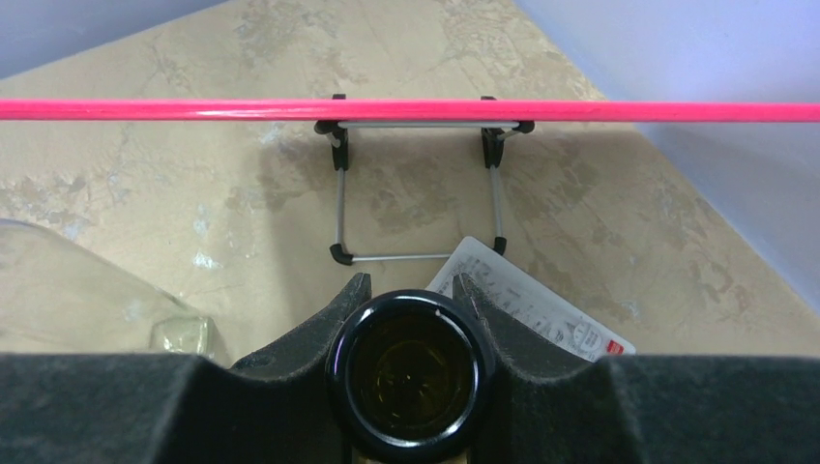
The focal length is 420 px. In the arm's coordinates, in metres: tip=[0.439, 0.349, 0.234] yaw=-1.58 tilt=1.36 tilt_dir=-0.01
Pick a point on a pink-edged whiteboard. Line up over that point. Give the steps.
Pink-edged whiteboard: at (194, 109)
Where the gripper would land: (412, 376)
Gap right in the picture ≈ -0.067 m
Gap up in the picture ≈ 0.038 m
Picture right, in the arm's axes = (cos(yaw), sin(yaw)) = (cos(-1.58), sin(-1.58)) = (-0.009, -1.000)
Picture up, in the arm's axes = (-sin(yaw), cos(yaw)) = (1.000, -0.009)
Move = gap right * picture right + gap up * picture up = -0.067 * (-0.009, -1.000) + 0.038 * (1.000, -0.009) = (0.039, 0.067) m
New position = tip + move = (0.439, 0.349) + (0.039, 0.067) = (0.478, 0.416) m
Length of the move = sqrt(0.039^2 + 0.067^2) = 0.078 m
Already lined up (within 0.02 m)? 0.078 >= 0.02, so no
